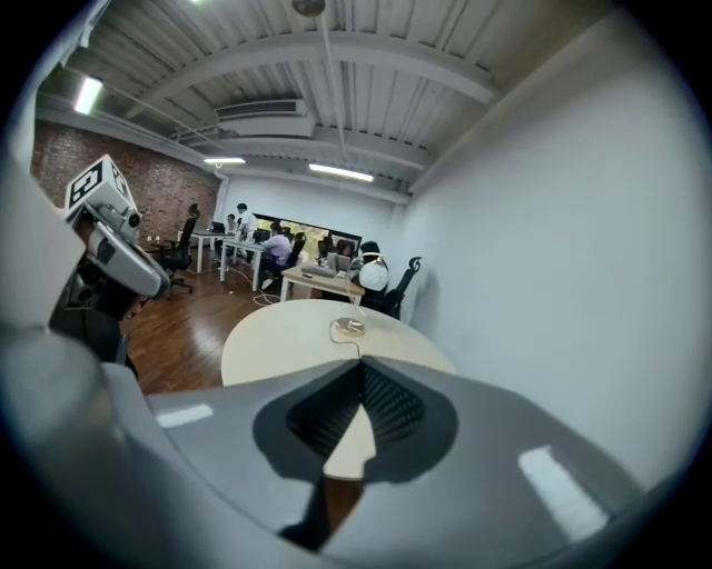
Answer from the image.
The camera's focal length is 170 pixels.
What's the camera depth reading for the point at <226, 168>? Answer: 3.33 m, roughly.
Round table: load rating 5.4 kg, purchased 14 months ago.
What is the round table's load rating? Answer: 5.4 kg
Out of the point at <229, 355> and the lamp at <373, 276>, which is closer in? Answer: Closer: the point at <229, 355>
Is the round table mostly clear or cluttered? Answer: The round table is mostly clear.
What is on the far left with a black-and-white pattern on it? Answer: It is a white cube-shaped marker attached to a grey and black device.
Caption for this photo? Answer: Gripper's view of a busy shared office
